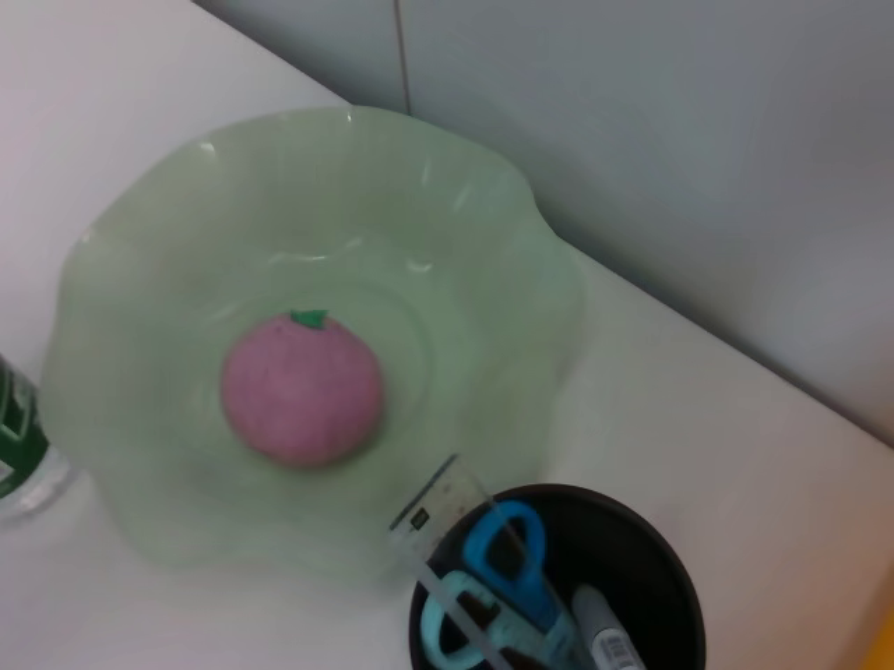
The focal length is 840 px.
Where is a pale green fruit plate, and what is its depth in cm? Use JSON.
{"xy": [365, 215], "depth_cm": 40.9}
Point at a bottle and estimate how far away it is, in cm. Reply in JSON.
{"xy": [35, 473], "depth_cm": 34.5}
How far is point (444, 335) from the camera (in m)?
0.392
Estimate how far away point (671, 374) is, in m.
0.387
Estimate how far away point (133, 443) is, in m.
0.338
